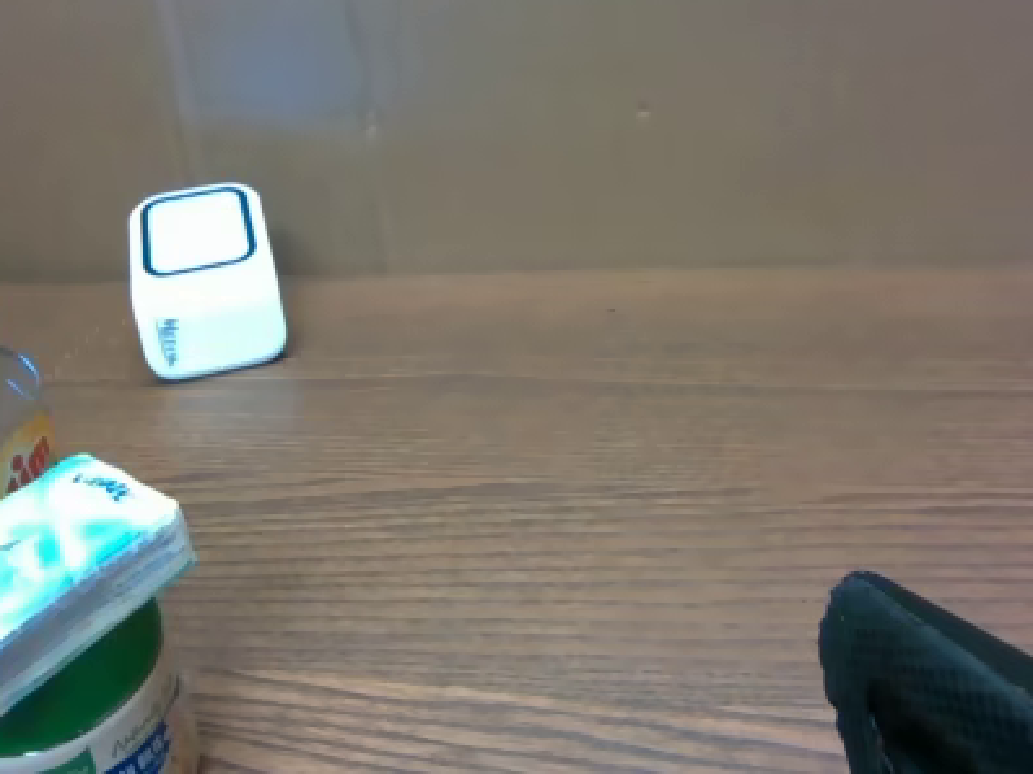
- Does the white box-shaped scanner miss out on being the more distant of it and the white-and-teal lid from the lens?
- No.
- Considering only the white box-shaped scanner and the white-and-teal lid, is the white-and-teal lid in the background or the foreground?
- The foreground.
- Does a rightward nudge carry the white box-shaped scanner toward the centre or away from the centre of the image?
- Toward the centre.
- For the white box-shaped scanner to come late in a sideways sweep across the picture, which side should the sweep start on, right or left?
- Right.
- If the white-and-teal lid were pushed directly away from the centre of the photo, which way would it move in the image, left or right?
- Left.
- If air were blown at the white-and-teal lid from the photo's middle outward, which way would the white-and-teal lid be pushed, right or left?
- Left.
